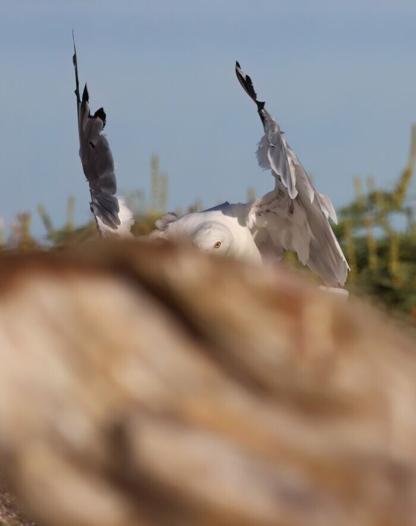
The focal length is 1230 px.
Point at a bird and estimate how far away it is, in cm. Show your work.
Pixel: (227, 220)
Edge pixels: (80, 156), (334, 237)
Span in pixels = √((334 - 80)² + (237 - 156)²) = 267 px
Physical span ≈ 37.0 cm
Distance from the camera = focal length · physical span / span in pixels = 1230 · 37.0 / 267 = 170.4 cm
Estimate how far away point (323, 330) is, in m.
0.734
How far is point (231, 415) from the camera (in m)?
0.732
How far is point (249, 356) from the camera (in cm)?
73.7
